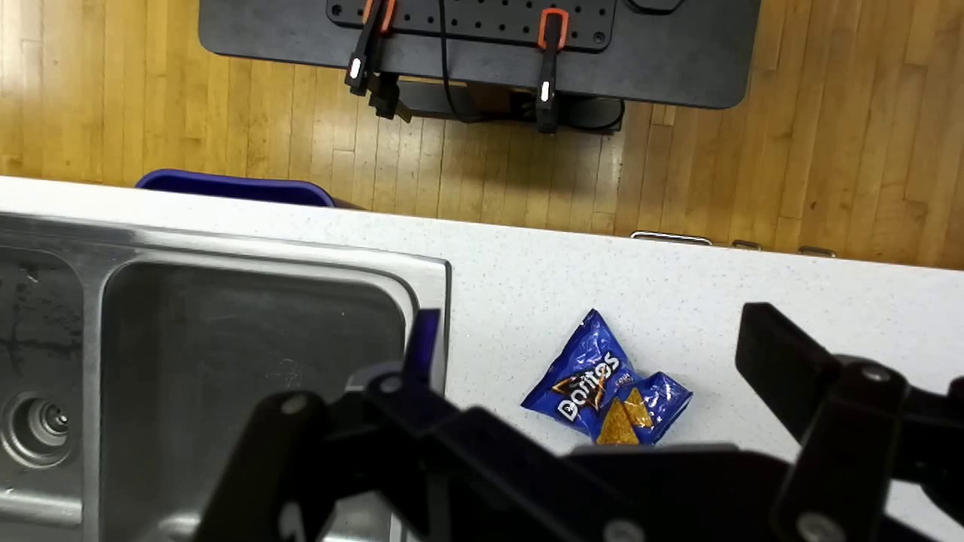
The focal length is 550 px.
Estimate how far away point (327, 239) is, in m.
0.61
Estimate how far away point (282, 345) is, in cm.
75.9
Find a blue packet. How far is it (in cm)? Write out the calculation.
Pixel: (590, 375)
Edge pixels: (557, 357), (662, 434)
Span in the image = sqrt((662 - 557)**2 + (434 - 357)**2) = 130 px
Physical span ~ 12.6 cm
Depth = focal length * physical span / span in the image = 550 * 12.6 / 130 = 53.3 cm
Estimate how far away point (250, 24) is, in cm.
60.8
